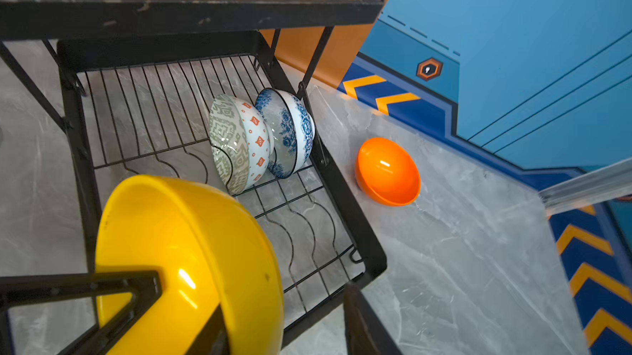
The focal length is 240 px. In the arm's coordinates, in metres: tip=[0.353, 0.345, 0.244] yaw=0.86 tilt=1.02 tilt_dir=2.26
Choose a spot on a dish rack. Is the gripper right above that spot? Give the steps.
Dish rack: at (167, 17)
Spot straight below the gripper: (290, 296)
Gap right in the image ~ -0.072 m
Gap up in the image ~ 0.124 m
Image right, in the arm's axes = (cos(yaw), sin(yaw)) = (cos(0.86), sin(0.86)) = (0.652, 0.758)
Image up, in the arm's axes = (-sin(yaw), cos(yaw)) = (-0.758, 0.652)
Move = gap right * image right + gap up * image up = -0.072 * (0.652, 0.758) + 0.124 * (-0.758, 0.652) = (-0.141, 0.026) m
Goal = tip + move = (0.353, 0.345) + (-0.141, 0.026) = (0.212, 0.371) m
Length of the move = sqrt((-0.141)**2 + 0.026**2) = 0.143 m
Lined up (within 0.02 m)? 0.143 >= 0.02, so no
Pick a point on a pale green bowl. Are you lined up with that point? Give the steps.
Pale green bowl: at (228, 141)
Spot straight below the gripper: (290, 296)
Gap right in the image ~ -0.040 m
Gap up in the image ~ 0.199 m
Image right, in the arm's axes = (cos(yaw), sin(yaw)) = (cos(0.86), sin(0.86)) = (0.652, 0.758)
Image up, in the arm's axes = (-sin(yaw), cos(yaw)) = (-0.758, 0.652)
Move = gap right * image right + gap up * image up = -0.040 * (0.652, 0.758) + 0.199 * (-0.758, 0.652) = (-0.177, 0.099) m
Goal = tip + move = (0.353, 0.345) + (-0.177, 0.099) = (0.176, 0.444) m
Length of the move = sqrt((-0.177)**2 + 0.099**2) = 0.203 m
Lined up (within 0.02 m)? 0.203 >= 0.02, so no
